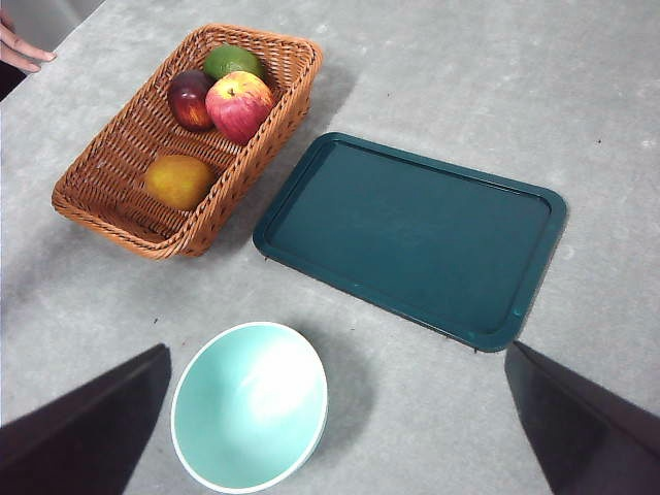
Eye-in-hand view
Which is farther out, the empty teal bowl or the wicker basket?
Answer:
The wicker basket is more distant.
Estimate depth: the red apple.
Answer:
478 mm from the camera.
Depth of the green fruit seen at (x=232, y=61) from the viewer?
Answer:
Roughly 531 mm.
If you measured the plate with a tape, what would you get along its longest side?
Answer:
around 271 mm
How far is the dark purple-red fruit seen at (x=188, y=98) from me, looking through this camera?
Answer:
That's 518 mm.
